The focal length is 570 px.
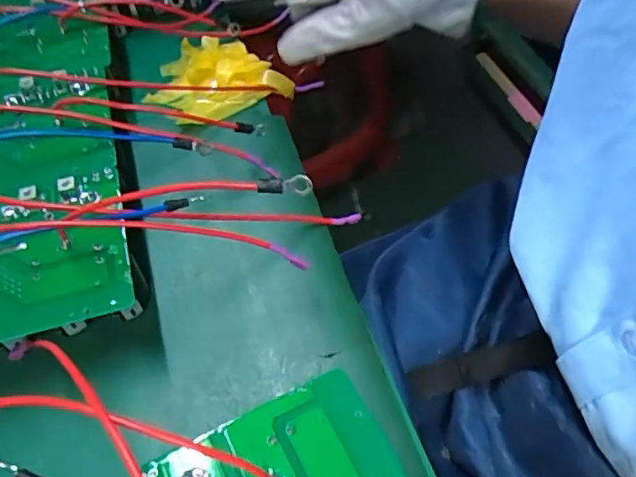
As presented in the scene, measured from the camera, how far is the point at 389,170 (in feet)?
5.30

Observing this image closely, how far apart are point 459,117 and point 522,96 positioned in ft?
1.00

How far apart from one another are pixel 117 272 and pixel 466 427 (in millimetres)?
295

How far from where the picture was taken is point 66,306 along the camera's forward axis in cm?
31.8

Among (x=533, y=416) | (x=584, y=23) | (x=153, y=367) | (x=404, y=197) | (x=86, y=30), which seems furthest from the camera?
(x=404, y=197)

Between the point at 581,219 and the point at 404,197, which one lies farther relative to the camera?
the point at 404,197

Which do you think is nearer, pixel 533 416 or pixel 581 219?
pixel 581 219

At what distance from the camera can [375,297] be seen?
1.419 feet

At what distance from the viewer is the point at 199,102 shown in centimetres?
47.7

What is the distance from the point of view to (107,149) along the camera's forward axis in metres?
0.39

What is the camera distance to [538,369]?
15.58 inches

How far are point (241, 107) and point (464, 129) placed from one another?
1320mm

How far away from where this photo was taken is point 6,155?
0.39m

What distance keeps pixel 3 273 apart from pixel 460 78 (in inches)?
54.11

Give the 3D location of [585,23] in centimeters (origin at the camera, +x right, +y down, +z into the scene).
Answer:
(14.8, -11.9, 31.5)

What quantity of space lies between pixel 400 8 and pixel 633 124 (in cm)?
16.4

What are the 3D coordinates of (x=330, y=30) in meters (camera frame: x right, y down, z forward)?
(0.009, -0.141, 0.387)

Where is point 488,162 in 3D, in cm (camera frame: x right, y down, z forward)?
(54.5, -24.3, 182.3)

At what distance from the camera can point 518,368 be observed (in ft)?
1.35

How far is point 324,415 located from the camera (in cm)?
28.2

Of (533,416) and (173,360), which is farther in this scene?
(533,416)

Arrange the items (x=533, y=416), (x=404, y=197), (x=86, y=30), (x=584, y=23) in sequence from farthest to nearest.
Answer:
(x=404, y=197)
(x=86, y=30)
(x=533, y=416)
(x=584, y=23)

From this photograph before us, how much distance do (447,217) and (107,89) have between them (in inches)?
12.15
